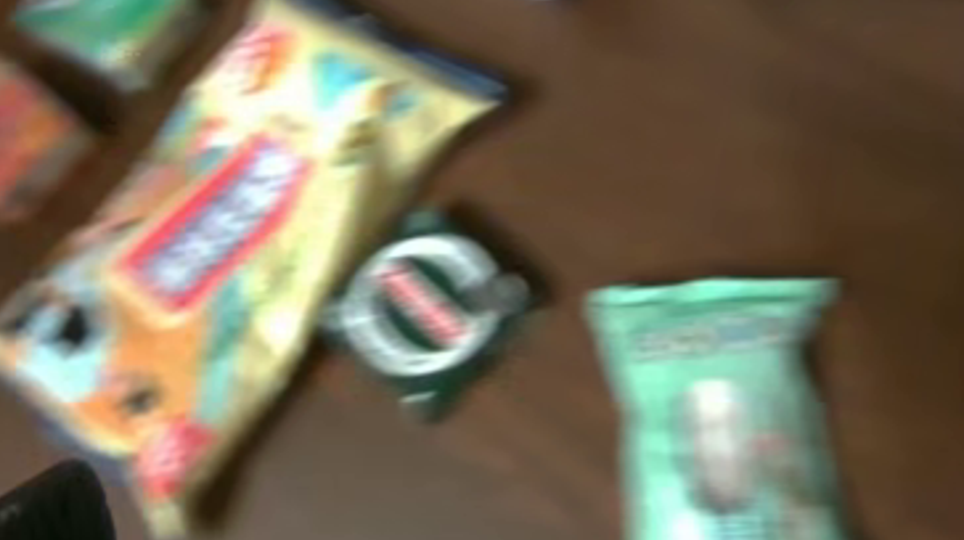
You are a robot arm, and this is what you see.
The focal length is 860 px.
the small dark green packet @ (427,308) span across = 6.4 centimetres.
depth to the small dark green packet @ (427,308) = 33.4 centimetres.
